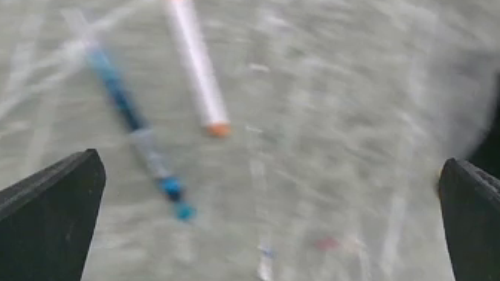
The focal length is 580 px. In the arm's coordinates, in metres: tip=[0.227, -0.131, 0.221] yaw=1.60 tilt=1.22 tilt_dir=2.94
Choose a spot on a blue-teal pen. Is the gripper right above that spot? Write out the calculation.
Blue-teal pen: at (136, 130)
Going straight down, the gripper lands at: (77, 217)
Error right in the image ~ 0.028 m
Error up in the image ~ 0.052 m
Image right, in the arm's axes = (cos(yaw), sin(yaw)) = (cos(1.60), sin(1.60)) = (-0.029, 1.000)
Image up, in the arm's axes = (-sin(yaw), cos(yaw)) = (-1.000, -0.029)
Move = error right * image right + error up * image up = 0.028 * (-0.029, 1.000) + 0.052 * (-1.000, -0.029) = (-0.053, 0.026) m
Target = tip + move = (0.227, -0.131) + (-0.053, 0.026) = (0.174, -0.105) m
Distance to move = sqrt((-0.053)**2 + 0.026**2) = 0.059 m
Lined up (within 0.02 m)? 0.059 >= 0.02, so no
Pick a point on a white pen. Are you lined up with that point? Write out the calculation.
White pen: at (191, 45)
Going straight down, the gripper lands at: (77, 217)
Error right in the image ~ 0.056 m
Error up in the image ~ 0.110 m
Image right, in the arm's axes = (cos(yaw), sin(yaw)) = (cos(1.60), sin(1.60)) = (-0.029, 1.000)
Image up, in the arm's axes = (-sin(yaw), cos(yaw)) = (-1.000, -0.029)
Move = error right * image right + error up * image up = 0.056 * (-0.029, 1.000) + 0.110 * (-1.000, -0.029) = (-0.112, 0.053) m
Target = tip + move = (0.227, -0.131) + (-0.112, 0.053) = (0.115, -0.078) m
Distance to move = sqrt((-0.112)**2 + 0.053**2) = 0.124 m
Lined up (within 0.02 m)? 0.124 >= 0.02, so no
